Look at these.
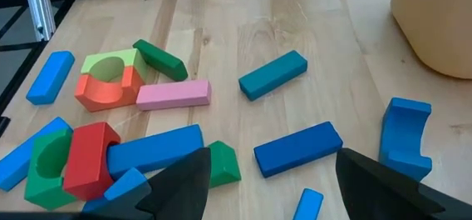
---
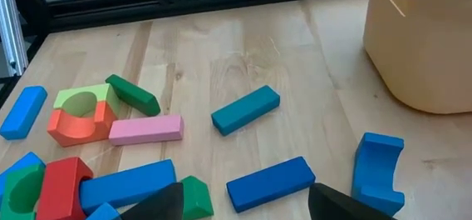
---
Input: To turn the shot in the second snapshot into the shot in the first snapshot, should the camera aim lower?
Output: yes
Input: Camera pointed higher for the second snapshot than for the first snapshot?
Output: yes
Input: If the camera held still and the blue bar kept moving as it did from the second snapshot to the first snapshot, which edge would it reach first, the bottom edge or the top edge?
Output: the top edge
